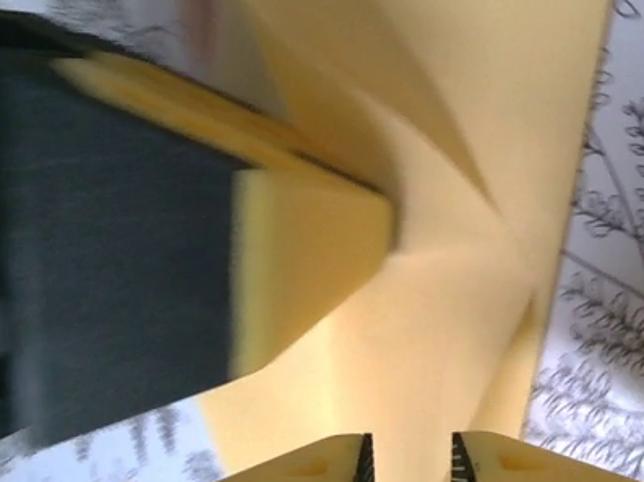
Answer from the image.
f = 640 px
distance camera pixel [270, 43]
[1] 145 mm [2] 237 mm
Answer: 1
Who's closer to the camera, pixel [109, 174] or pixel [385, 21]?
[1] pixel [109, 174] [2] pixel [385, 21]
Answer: 1
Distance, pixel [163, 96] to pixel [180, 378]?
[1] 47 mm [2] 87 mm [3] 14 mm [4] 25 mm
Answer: 1
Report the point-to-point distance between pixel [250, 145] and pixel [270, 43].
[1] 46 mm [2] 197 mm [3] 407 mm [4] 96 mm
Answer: 1
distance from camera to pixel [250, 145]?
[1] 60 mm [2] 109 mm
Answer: 2
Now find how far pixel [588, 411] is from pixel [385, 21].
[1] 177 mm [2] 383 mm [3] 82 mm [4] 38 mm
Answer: 3
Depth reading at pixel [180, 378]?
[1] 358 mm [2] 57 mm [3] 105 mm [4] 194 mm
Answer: 3
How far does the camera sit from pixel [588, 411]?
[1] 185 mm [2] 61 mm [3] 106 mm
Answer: 3
